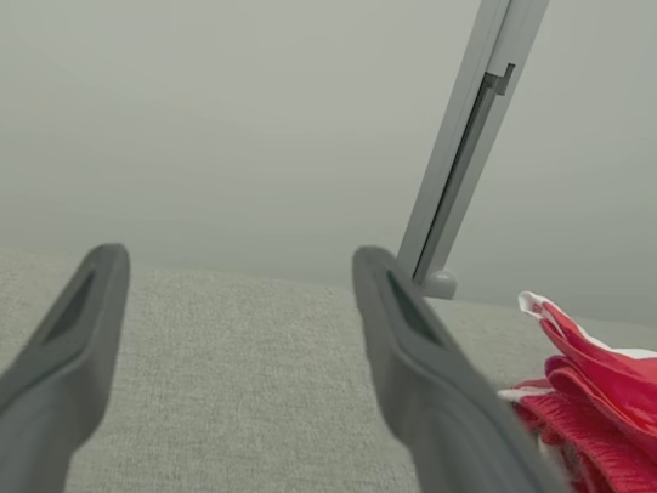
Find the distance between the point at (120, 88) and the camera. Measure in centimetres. That's 62.3 cm.
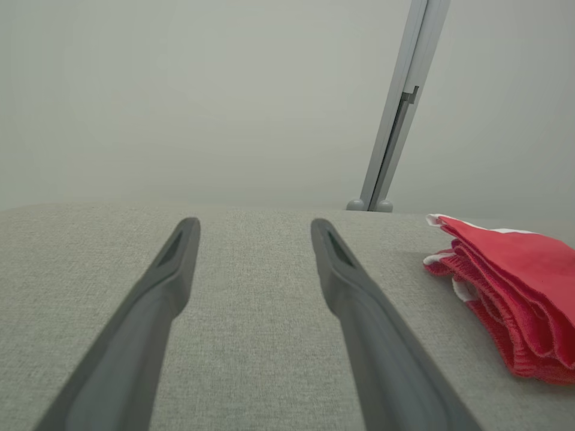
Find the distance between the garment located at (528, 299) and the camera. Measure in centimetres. That's 20.7 cm.
